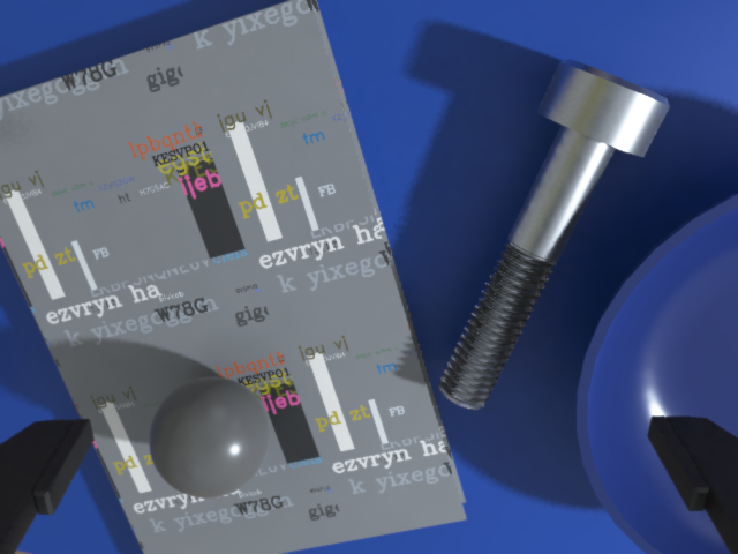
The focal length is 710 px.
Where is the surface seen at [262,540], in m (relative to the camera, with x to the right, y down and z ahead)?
(-0.038, 0.093, 0.250)

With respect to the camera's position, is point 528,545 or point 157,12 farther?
point 528,545

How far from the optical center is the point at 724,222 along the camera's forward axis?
192mm

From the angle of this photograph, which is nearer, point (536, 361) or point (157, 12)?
point (157, 12)

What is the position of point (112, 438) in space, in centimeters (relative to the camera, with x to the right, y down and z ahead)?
(-8.8, 5.5, 24.2)

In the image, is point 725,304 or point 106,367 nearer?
point 725,304

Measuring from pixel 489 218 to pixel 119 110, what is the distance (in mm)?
114

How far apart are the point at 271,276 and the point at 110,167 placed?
0.190 ft

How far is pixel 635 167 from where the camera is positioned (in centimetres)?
20.6

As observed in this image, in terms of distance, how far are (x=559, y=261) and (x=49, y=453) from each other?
6.16 inches

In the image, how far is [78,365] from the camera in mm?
234

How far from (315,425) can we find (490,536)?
0.254ft

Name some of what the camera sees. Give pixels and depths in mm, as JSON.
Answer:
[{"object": "book", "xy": [230, 274], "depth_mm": 218}, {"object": "ball", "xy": [209, 438], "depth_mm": 199}, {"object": "bolt", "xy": [550, 214], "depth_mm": 190}]

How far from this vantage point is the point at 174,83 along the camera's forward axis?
201mm

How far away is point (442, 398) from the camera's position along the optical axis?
9.31 inches

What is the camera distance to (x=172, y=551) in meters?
0.26

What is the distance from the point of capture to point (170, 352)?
229mm

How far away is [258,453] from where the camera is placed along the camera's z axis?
0.685ft
